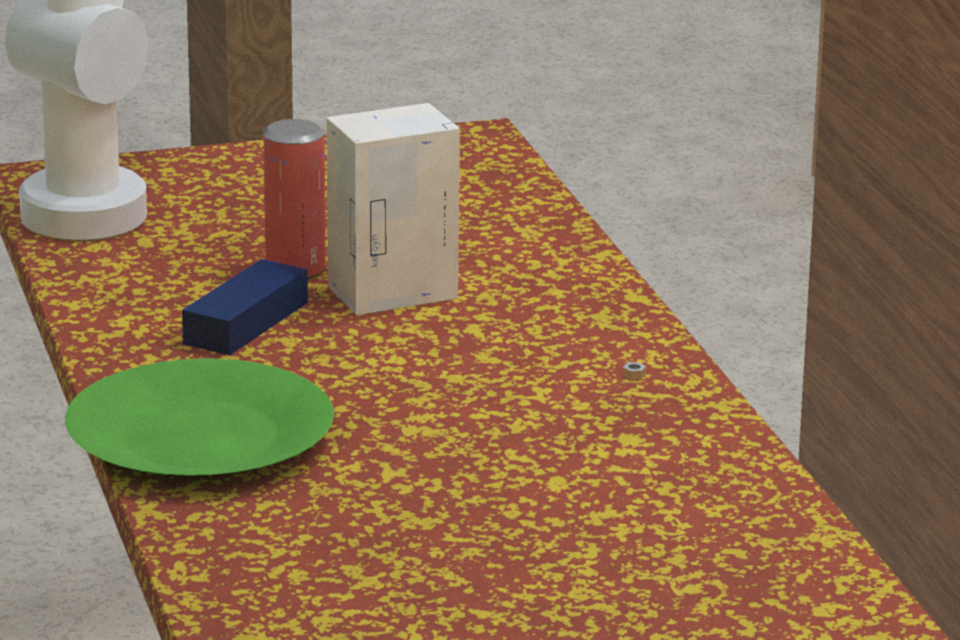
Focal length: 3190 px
From where the picture was taken, the box located at <393, 208> is about 2.70 metres away.
The camera's distance to the nut located at <634, 371> comes out to 2.61 metres.
A string stretched from the can located at <295, 194> to the box located at <393, 208> would measure 0.10 metres.
Judging by eye, the can located at <295, 194> is 2.75 metres from the camera.
The spot at pixel <490, 130> appears at a camera distance of 3.14 metres.
The actual distance between the spot at pixel <270, 204> and the block located at <244, 307> is close to 0.14 metres.
The block located at <244, 307> is at a depth of 2.66 metres.
The front-to-back separation from the spot at pixel <339, 145> back to the spot at pixel <881, 142> is 0.43 metres.
